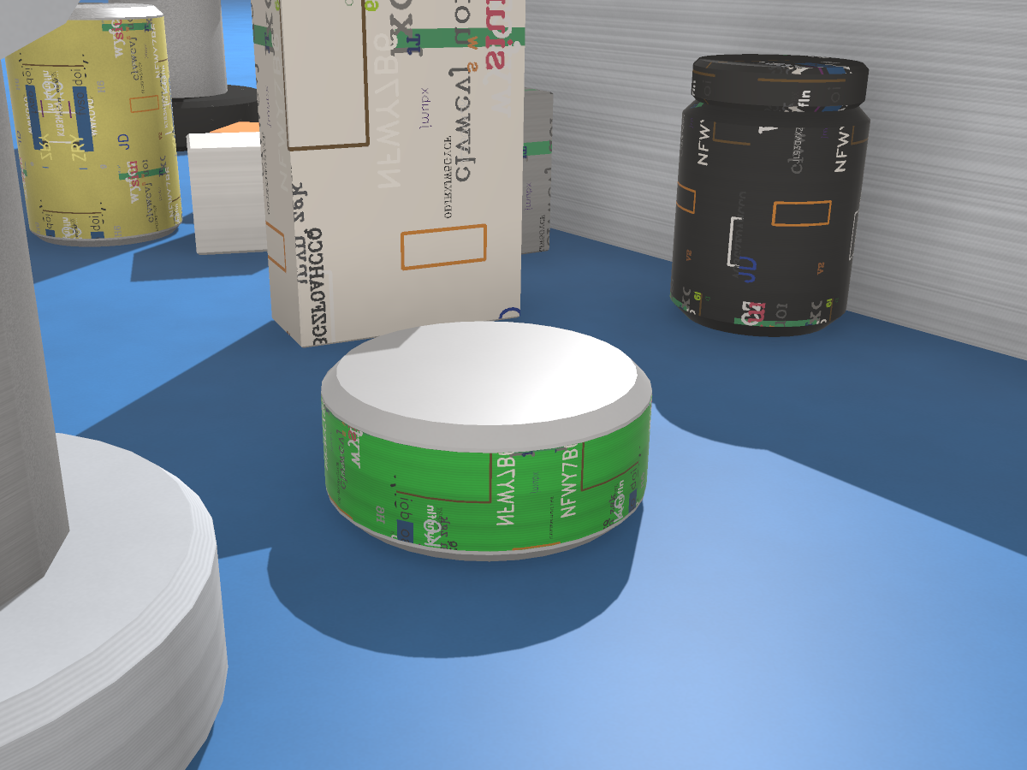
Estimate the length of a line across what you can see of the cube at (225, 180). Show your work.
Real span ≈ 5.9 cm
Edge pixels: (222, 133), (230, 252)
Span in the image = √((230 − 222)² + (252 − 133)²) = 119 px
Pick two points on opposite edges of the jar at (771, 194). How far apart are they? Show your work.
Real span ≈ 6.8 cm
Edge pixels: (677, 188), (859, 201)
Span in the image = √((859 − 677)² + (201 − 188)²) = 182 px
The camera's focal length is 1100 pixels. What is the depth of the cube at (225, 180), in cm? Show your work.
Distance from the camera = focal length × real span / span in the image = 1100 × 5.9 / 119 = 54.5 cm
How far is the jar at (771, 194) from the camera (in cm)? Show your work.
Distance from the camera = focal length × real span / span in the image = 1100 × 6.8 / 182 = 41.1 cm
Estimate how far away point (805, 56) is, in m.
0.435
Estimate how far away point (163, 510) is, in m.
0.208
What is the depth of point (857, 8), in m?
0.422
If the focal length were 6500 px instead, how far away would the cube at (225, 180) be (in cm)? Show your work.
Distance from the camera = focal length × real span / span in the image = 6500 × 5.9 / 119 = 322.3 cm
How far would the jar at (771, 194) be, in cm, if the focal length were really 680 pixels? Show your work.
Distance from the camera = focal length × real span / span in the image = 680 × 6.8 / 182 = 25.4 cm
